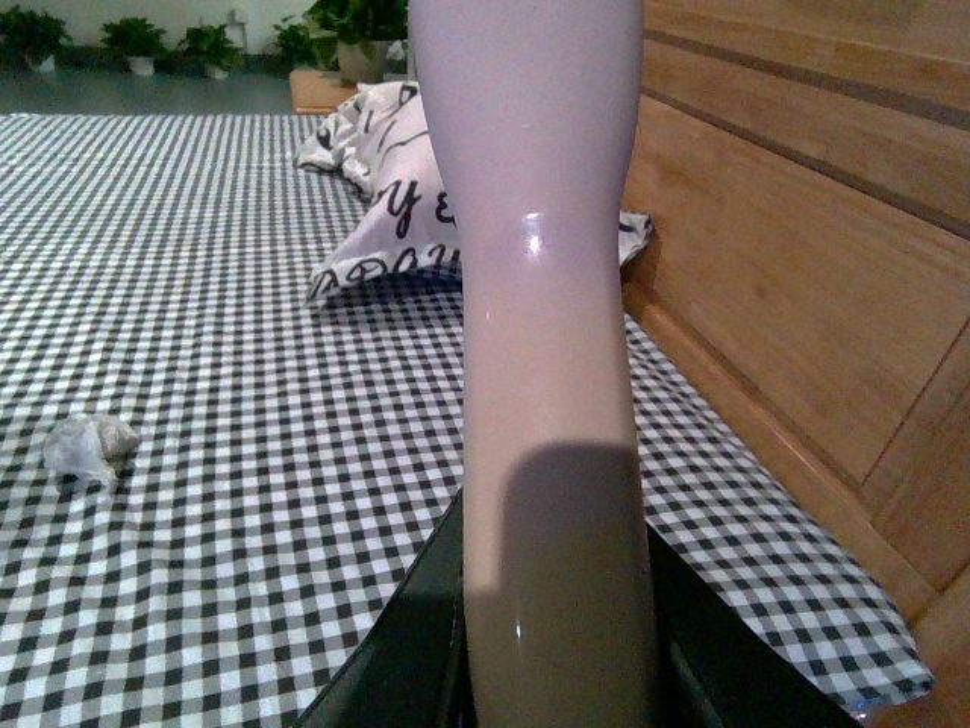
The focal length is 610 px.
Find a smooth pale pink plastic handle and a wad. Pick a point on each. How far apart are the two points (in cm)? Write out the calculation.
Smooth pale pink plastic handle: pixel (538, 304), depth ≈ 8.2 cm
Wad: pixel (88, 449), depth ≈ 45.7 cm
Gap across the image ≈ 31.8 cm
Depth gap = 45.7 - 8.2 = 37.5 cm
Total distance = √(gap across the image² + depth gap²) = √(31.8² + 37.5²) = 49.2 cm
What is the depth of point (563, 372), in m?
0.078
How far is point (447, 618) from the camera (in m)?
0.071
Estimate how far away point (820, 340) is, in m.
0.502
